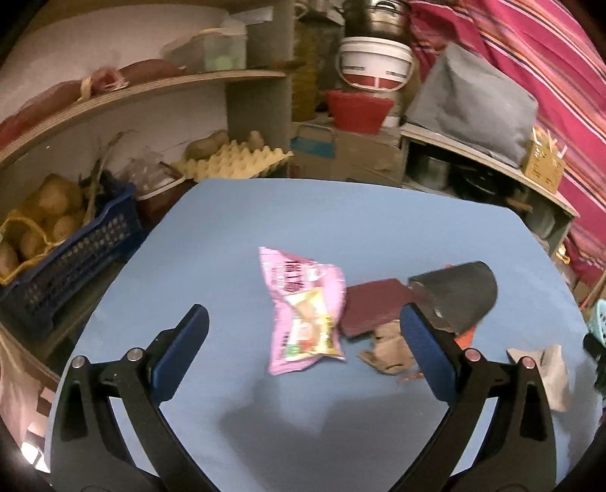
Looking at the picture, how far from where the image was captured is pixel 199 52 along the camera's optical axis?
1.213ft

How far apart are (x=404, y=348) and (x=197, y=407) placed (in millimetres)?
165

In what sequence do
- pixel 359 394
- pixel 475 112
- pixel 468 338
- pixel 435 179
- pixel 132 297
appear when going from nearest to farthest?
pixel 359 394, pixel 468 338, pixel 132 297, pixel 475 112, pixel 435 179

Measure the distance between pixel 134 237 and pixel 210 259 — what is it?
0.229 metres

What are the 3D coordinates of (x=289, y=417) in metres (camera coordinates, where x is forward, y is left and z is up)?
(0.137, 0.010, -0.131)

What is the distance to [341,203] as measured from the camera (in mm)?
357

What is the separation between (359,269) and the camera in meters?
0.257

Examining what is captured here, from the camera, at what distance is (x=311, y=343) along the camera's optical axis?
0.530 feet

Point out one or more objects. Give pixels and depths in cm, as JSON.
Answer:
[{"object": "brown scrap", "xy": [390, 348], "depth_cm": 14.8}, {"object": "egg tray", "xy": [235, 163], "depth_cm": 62.7}, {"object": "blue table", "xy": [341, 227], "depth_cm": 31.4}, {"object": "pink snack wrapper", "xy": [303, 310], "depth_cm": 17.7}, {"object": "grey bag", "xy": [474, 102], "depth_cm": 52.6}, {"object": "white bucket", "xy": [373, 64], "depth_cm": 66.1}]

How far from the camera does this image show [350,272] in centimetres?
25.3

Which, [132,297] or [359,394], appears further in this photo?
[132,297]

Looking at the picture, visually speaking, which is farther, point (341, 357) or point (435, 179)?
point (435, 179)

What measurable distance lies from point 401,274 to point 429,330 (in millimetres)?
182

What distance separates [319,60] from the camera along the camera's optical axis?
2.647ft

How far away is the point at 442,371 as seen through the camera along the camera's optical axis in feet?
0.206

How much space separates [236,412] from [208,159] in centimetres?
69.3

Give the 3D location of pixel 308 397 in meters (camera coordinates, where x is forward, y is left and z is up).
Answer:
(0.150, -0.004, -0.121)

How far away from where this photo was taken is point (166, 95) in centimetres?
50.1
